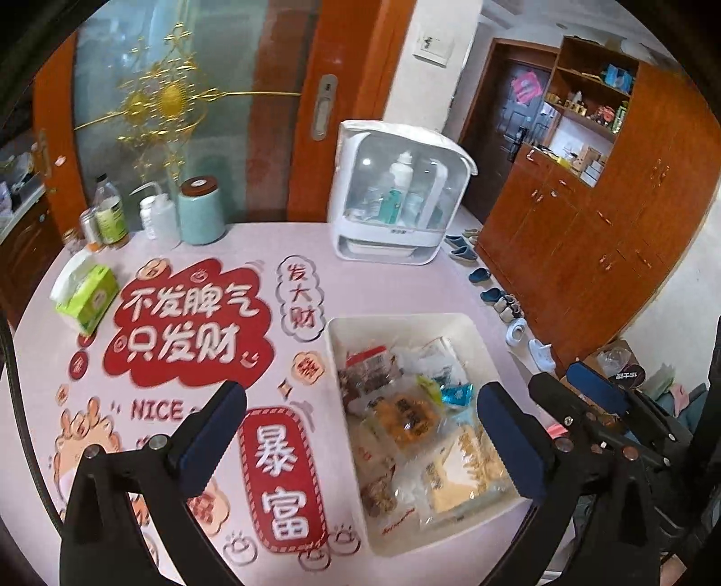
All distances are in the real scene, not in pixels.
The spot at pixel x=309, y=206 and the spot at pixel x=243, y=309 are 34.6 cm apart.
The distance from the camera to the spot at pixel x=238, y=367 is 39.0 cm.
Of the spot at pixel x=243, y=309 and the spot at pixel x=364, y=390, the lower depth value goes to the spot at pixel x=364, y=390.
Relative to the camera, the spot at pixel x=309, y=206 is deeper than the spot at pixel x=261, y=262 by 12.3 cm.
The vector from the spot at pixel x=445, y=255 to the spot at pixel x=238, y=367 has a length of 57.9 cm.
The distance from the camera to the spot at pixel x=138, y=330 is 37.6 cm.
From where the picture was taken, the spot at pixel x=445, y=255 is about 71.7 cm away.
